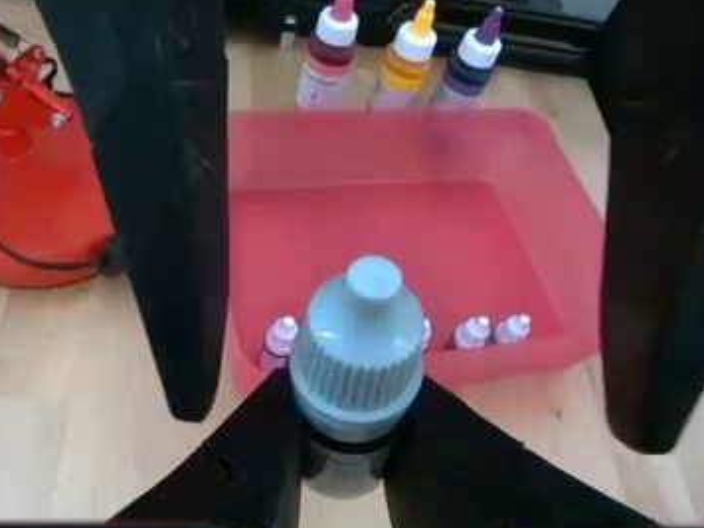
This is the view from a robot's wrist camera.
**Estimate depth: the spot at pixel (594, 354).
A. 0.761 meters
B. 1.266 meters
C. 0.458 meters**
C

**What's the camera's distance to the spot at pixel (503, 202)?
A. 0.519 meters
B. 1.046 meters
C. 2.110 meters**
A

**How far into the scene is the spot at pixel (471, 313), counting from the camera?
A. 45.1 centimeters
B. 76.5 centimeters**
A

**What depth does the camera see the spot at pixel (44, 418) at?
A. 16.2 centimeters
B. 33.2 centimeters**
B

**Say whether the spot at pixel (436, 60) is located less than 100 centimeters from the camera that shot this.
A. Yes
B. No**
A

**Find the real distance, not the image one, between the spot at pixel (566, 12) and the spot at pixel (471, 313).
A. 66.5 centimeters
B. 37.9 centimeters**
B

